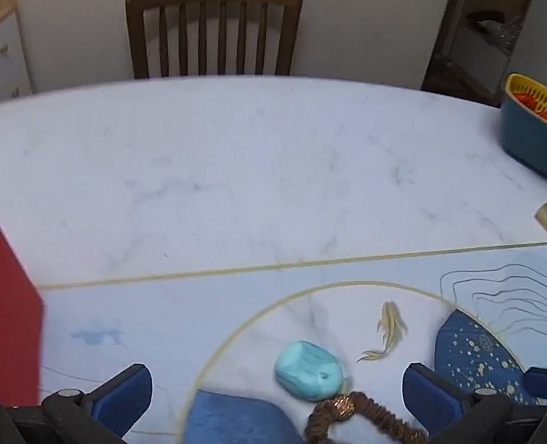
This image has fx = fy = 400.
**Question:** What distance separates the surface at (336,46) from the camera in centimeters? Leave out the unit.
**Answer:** 114.0

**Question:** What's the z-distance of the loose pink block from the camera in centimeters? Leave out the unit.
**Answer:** not in the image

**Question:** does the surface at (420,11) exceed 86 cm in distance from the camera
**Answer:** yes

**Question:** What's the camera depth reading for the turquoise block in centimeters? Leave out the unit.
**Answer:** 20.4

